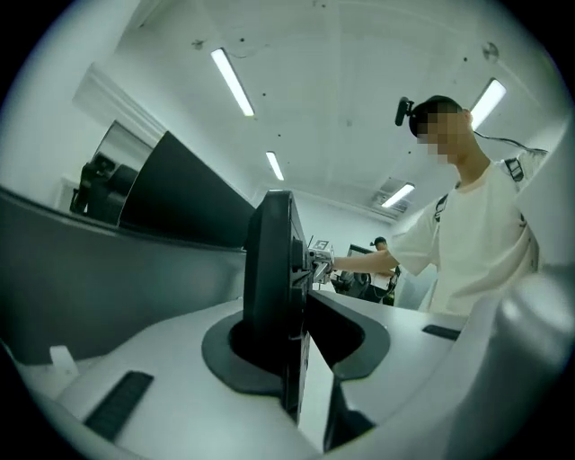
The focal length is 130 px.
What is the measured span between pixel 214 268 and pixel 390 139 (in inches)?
133.84

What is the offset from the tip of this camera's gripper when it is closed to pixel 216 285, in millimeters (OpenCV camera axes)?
(-227, 124, 253)

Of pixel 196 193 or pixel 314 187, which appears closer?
pixel 196 193

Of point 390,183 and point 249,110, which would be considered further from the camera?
point 390,183

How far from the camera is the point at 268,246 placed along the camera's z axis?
0.231ft

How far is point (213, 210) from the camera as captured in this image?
1.446 ft

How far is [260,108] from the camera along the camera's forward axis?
229.2 centimetres

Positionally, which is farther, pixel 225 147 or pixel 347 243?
pixel 347 243

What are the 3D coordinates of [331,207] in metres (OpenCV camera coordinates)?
(1.381, -0.623, 4.388)

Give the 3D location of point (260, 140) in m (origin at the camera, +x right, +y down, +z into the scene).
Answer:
(-0.763, -2.305, 3.238)

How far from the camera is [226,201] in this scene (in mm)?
487

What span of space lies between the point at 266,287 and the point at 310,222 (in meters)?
4.328

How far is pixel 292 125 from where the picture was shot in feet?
8.546

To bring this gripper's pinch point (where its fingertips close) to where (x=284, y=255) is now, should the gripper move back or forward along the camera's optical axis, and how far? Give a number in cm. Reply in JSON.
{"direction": "back", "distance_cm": 4.0}

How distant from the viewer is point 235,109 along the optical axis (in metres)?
2.322

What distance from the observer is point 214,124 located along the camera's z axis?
2.583 metres

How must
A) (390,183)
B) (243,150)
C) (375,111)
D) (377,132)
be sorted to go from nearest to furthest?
1. (375,111)
2. (377,132)
3. (390,183)
4. (243,150)

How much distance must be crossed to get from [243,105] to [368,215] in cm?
445.0

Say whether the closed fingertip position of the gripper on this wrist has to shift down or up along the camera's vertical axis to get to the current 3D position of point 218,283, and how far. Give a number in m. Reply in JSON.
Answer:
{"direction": "down", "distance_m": 0.120}

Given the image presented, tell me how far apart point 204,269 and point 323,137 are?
332.5 centimetres

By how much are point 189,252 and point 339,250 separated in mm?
4133

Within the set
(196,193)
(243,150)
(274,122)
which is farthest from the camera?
(243,150)

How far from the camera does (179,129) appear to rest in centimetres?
191.1

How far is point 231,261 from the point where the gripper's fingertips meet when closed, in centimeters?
35.5

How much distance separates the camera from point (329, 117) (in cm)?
216.5

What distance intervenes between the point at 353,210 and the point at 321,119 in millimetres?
2982

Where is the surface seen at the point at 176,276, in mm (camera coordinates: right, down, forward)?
(-237, 104, 227)
